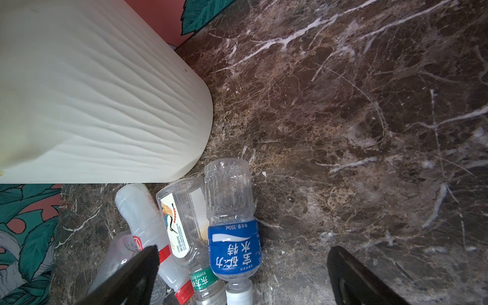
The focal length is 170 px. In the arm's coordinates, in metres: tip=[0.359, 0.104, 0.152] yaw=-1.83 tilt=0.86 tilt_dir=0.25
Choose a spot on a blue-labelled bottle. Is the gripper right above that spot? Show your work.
Blue-labelled bottle: at (234, 244)
Spot straight below the gripper: (297, 227)
Error right in the image ≈ -0.054 m
Error up in the image ≈ -0.013 m
Image right, in the arm's axes = (cos(yaw), sin(yaw)) = (cos(-1.83), sin(-1.83)) = (-0.256, -0.967)
Image up, in the arm's axes = (-sin(yaw), cos(yaw)) = (0.967, -0.256)
Move = error right × image right + error up × image up = -0.054 × (-0.256, -0.967) + (-0.013) × (0.967, -0.256) = (0.001, 0.056) m
Goal = tip + move = (0.359, 0.104) + (0.001, 0.056) = (0.360, 0.160) m
Length of the move = √(0.001² + 0.056²) = 0.056 m
Lined up (within 0.02 m)? 0.056 ≥ 0.02, so no
